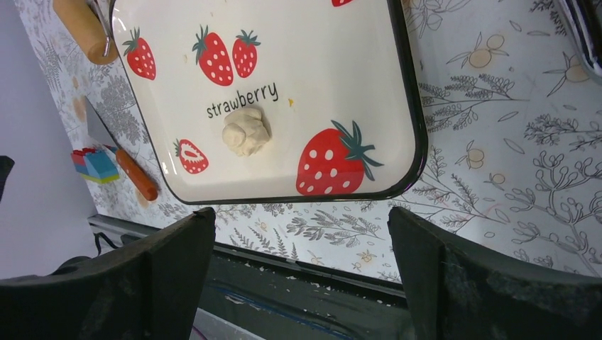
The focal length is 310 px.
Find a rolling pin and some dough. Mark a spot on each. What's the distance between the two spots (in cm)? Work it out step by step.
Rolling pin: at (86, 27), depth ≈ 39.1 cm
Dough: at (245, 136), depth ≈ 28.1 cm
Offset in the image plane ≈ 27.3 cm
Depth offset = 39.1 − 28.1 = 11.0 cm
Distance = √(offset in the image plane² + depth offset²) = √(27.3² + 11.0²) = 29.4 cm
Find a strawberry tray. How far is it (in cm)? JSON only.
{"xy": [306, 60], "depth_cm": 24.8}
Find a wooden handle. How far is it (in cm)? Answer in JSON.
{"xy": [143, 182], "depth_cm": 47.2}
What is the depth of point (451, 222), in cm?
22.3
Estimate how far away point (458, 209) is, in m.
0.217
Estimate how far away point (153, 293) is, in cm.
8.8
